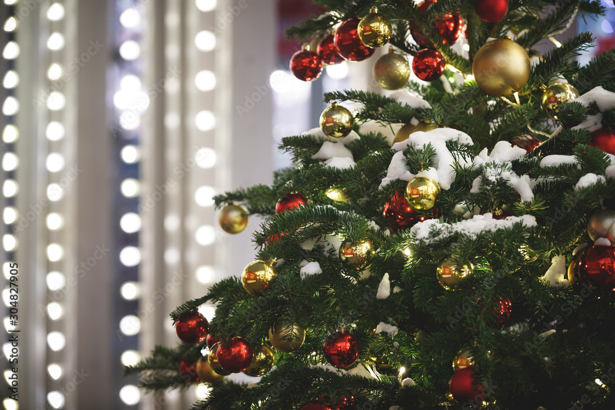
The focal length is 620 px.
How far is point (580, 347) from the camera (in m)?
0.941
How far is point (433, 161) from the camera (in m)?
1.011
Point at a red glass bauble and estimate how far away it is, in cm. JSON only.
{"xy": [404, 212], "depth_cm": 104.0}
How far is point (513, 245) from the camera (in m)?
0.903
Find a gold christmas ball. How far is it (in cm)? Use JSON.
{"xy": [501, 67], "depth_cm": 107.1}
